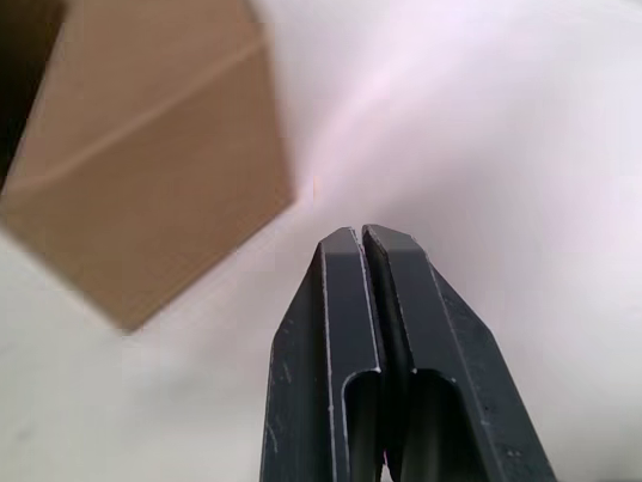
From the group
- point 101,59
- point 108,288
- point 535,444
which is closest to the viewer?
point 535,444

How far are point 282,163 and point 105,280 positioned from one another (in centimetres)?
6.1

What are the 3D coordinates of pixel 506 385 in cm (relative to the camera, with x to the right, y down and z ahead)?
(2.4, 1.9, 6.2)

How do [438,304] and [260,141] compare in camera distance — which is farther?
[260,141]

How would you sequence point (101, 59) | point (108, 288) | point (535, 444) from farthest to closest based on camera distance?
point (108, 288) > point (101, 59) > point (535, 444)

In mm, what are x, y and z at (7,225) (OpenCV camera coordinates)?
(-64, -3, 93)

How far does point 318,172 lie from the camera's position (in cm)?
16.6

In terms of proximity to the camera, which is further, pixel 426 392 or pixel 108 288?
pixel 108 288

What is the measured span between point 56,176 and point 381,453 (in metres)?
0.080

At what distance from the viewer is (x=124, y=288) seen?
0.130 m

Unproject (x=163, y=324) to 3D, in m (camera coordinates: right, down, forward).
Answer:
(-0.048, 0.025, 0.141)

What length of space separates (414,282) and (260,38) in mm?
69

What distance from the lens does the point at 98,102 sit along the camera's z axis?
0.299 ft

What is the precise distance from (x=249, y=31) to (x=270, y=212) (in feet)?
0.209

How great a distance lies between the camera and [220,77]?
0.105 meters

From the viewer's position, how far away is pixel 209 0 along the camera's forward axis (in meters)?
0.096

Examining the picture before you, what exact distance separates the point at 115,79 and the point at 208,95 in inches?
0.82

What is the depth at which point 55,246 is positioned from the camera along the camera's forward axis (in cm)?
10.4

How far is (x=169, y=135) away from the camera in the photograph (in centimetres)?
10.5

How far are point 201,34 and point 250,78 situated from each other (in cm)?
1.6

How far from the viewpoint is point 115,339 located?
0.139m

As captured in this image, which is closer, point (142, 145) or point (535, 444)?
point (535, 444)

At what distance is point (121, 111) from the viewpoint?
0.310 feet
